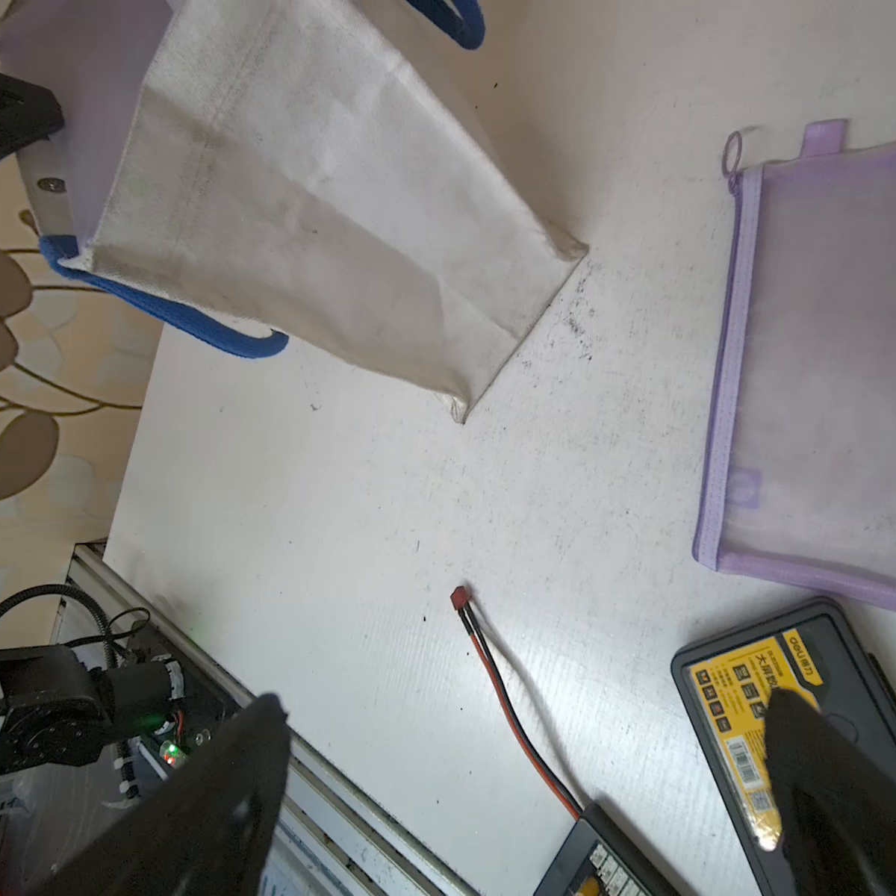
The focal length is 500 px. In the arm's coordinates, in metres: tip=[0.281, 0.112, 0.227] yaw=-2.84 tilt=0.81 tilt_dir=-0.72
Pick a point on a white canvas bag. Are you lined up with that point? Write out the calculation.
White canvas bag: pixel (330, 201)
Going straight down, the gripper lands at: (705, 608)
Gap right in the image ≈ -0.145 m
Gap up in the image ≈ 0.193 m
Image right, in the arm's axes = (cos(yaw), sin(yaw)) = (cos(-2.84), sin(-2.84)) = (-0.955, -0.297)
Image up, in the arm's axes = (-sin(yaw), cos(yaw)) = (0.297, -0.955)
Move = gap right * image right + gap up * image up = -0.145 * (-0.955, -0.297) + 0.193 * (0.297, -0.955) = (0.196, -0.141) m
Goal = tip + move = (0.281, 0.112) + (0.196, -0.141) = (0.477, -0.029) m
Distance to move = sqrt(0.196^2 + (-0.141)^2) = 0.241 m
Lined up (within 0.02 m)? 0.241 >= 0.02, so no
